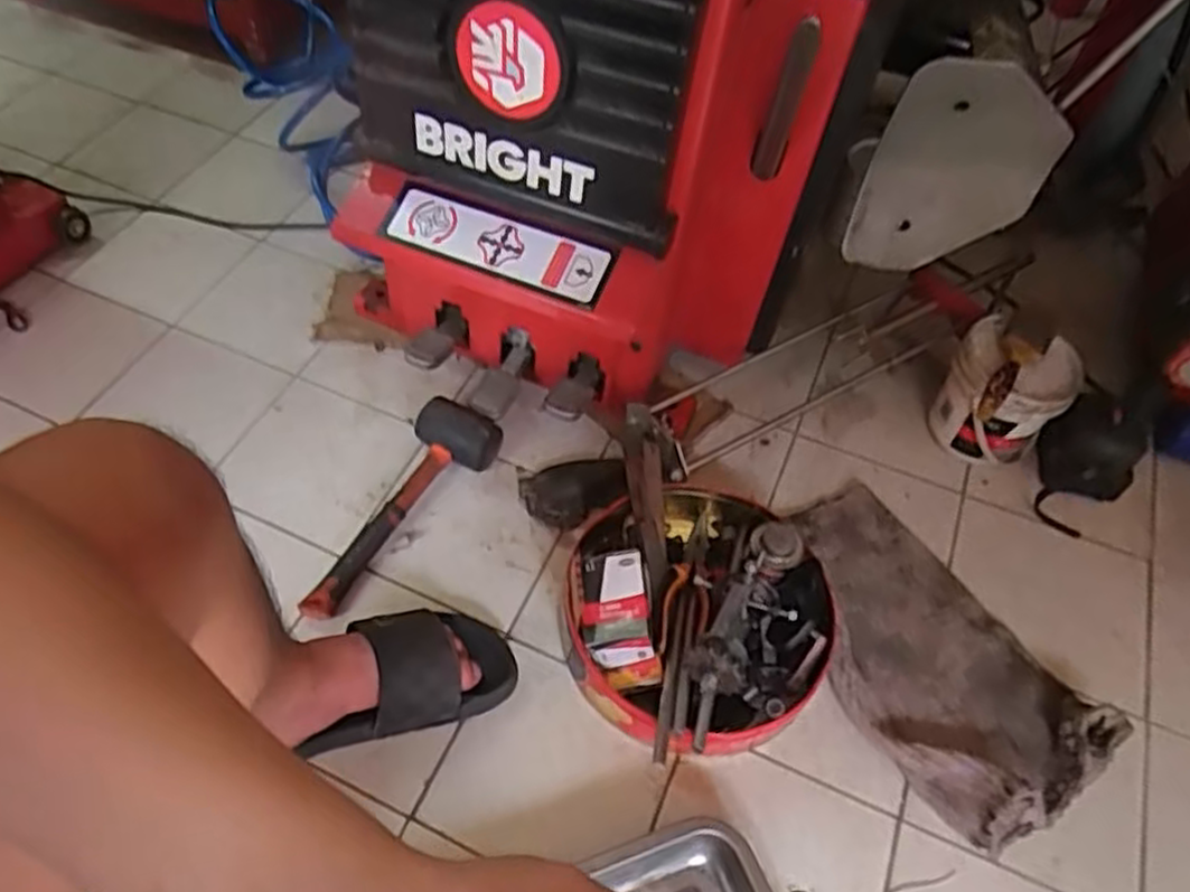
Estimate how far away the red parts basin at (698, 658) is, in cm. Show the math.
Opposite edges: (666, 485), (664, 761)
Real size ≈ 27.2 cm
Size in the image = √((666 − 664)² + (761 − 485)²) = 276 px
Focal length ≈ 840 px
Distance from the camera = focal length × real size / size in the image = 840 × 27.2 / 276 = 82.8 cm
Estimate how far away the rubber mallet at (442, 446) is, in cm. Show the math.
Opposite edges: (466, 404), (333, 617)
Real size ≈ 27.4 cm
Size in the image = √((466 − 333)² + (617 − 404)²) = 251 px
Distance from the camera = focal length × real size / size in the image = 840 × 27.4 / 251 = 91.7 cm
